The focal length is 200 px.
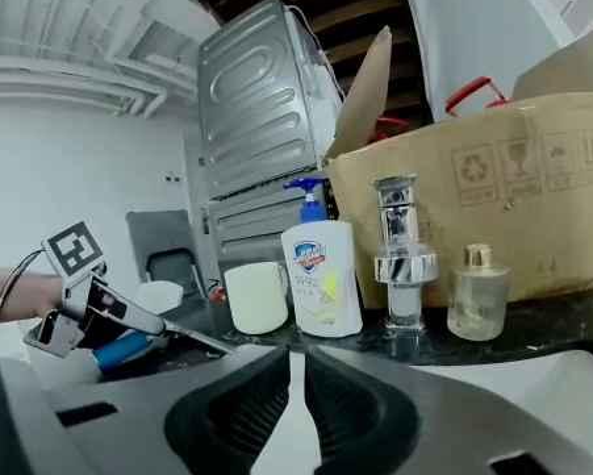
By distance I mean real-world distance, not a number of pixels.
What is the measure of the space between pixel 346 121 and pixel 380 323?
0.297 m

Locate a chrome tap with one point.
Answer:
(401, 255)

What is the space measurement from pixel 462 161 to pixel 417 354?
230mm

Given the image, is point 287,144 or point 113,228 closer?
point 287,144

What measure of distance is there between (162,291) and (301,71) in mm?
950

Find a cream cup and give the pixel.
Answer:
(258, 296)

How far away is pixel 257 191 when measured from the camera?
2.243 feet

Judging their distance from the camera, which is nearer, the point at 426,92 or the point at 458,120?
the point at 458,120

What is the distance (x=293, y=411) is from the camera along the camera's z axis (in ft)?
0.455

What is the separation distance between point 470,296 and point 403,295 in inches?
2.96

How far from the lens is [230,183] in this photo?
72.7 centimetres

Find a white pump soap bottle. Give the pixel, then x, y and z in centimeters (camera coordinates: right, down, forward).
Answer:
(320, 278), at (2.7, 4.7, 22.4)

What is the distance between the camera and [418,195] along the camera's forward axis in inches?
9.08

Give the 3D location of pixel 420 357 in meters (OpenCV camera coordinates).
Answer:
(0.131, 0.125, 0.170)

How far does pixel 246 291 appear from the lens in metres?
0.275

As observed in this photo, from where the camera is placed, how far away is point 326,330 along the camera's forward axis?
0.758 feet

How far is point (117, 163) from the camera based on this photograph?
5.057 feet

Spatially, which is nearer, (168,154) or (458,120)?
(458,120)

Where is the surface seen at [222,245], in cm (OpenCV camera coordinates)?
(-30.7, 3.2, 79.7)

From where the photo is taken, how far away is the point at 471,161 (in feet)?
0.609

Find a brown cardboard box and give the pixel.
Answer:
(530, 199)
